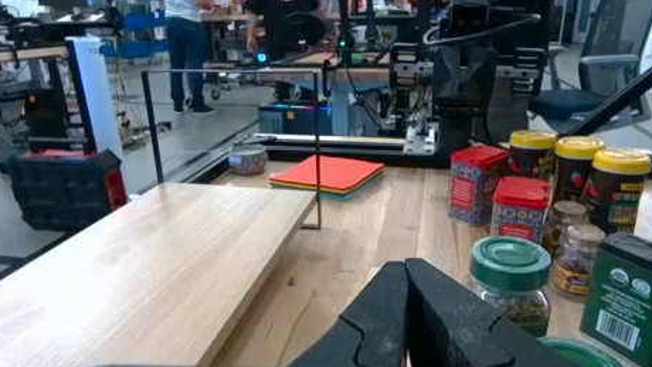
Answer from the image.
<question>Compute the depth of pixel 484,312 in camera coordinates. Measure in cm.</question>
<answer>7 cm</answer>
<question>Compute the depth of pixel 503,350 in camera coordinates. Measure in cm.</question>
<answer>6 cm</answer>
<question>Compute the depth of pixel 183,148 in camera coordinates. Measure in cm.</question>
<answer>345 cm</answer>
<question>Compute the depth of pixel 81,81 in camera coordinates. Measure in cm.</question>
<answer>280 cm</answer>
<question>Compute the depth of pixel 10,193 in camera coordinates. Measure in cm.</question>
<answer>306 cm</answer>
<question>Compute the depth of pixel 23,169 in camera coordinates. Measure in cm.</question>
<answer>247 cm</answer>
